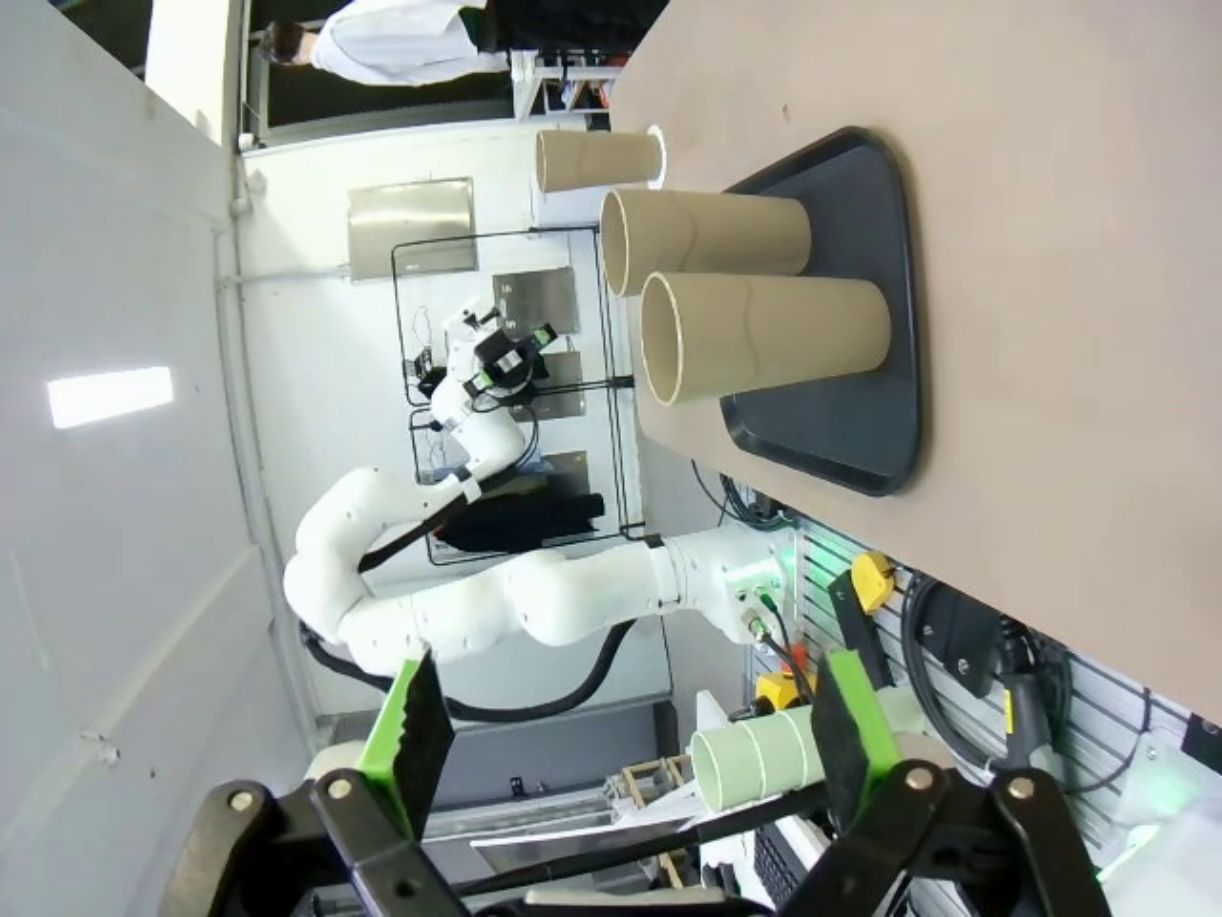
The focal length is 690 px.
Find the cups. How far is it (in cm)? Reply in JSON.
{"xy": [766, 337], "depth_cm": 41.4}
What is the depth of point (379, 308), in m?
4.052
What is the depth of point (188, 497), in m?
3.022
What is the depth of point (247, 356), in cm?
394.8
